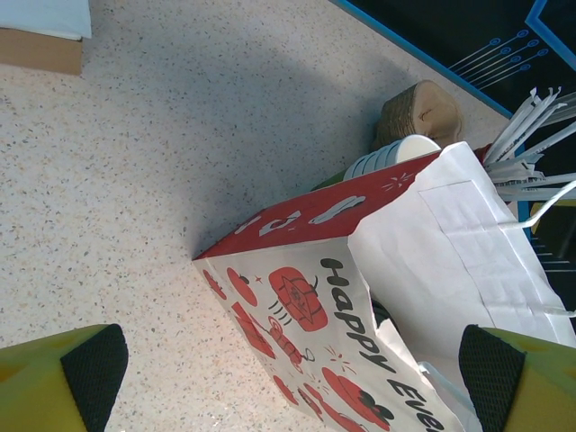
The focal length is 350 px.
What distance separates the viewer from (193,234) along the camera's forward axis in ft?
1.24

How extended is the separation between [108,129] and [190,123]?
8.6cm

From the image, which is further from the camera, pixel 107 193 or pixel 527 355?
pixel 107 193

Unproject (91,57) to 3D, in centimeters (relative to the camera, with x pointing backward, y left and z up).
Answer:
(-35.2, 20.0, 16.1)

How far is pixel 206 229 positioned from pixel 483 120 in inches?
26.26

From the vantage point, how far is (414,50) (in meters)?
0.66

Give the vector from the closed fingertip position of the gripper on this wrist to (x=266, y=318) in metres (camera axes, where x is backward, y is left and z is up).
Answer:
(-0.190, 0.018, -0.049)

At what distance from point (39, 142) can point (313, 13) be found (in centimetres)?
41.7

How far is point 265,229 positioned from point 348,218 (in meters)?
0.11

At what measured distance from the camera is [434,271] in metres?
0.29

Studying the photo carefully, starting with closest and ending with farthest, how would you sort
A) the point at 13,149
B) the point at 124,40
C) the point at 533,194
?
1. the point at 13,149
2. the point at 124,40
3. the point at 533,194

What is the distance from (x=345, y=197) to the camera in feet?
0.74

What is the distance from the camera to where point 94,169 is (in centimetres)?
33.8

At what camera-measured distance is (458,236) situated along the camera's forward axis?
0.841ft

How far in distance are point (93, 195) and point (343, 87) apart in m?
0.38

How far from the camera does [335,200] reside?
0.764 feet

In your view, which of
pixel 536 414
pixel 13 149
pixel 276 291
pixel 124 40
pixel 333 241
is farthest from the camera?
pixel 124 40

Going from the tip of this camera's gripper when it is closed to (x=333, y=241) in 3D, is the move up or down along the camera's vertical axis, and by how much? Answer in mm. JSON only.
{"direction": "up", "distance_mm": 22}

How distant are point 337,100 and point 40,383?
0.52 meters

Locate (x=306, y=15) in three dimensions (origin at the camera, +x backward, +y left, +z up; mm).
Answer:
(-520, -28, 298)

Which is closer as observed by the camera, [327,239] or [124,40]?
[327,239]

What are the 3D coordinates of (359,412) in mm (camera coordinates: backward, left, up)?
(-247, -51, -140)

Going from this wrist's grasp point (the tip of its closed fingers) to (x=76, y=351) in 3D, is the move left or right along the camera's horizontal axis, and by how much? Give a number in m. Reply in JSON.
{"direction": "left", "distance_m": 0.046}

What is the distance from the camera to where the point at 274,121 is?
45.9 cm

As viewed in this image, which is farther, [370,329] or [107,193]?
[107,193]

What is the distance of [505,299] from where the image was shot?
26.2cm

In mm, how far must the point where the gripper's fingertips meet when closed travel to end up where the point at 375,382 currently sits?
128
